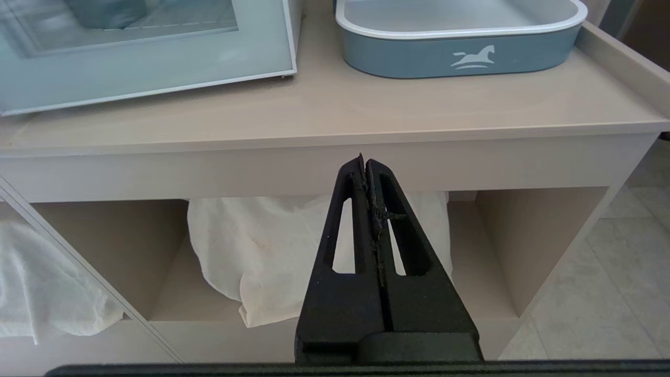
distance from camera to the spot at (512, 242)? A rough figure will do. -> Roughly 736 millimetres.
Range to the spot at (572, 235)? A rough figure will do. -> Its depth is about 541 millimetres.
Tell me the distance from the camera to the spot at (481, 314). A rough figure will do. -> It's roughly 722 millimetres from the lens.
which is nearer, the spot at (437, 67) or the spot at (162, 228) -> The spot at (437, 67) is nearer.
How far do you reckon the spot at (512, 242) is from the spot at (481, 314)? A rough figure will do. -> Around 169 millimetres, point to point.
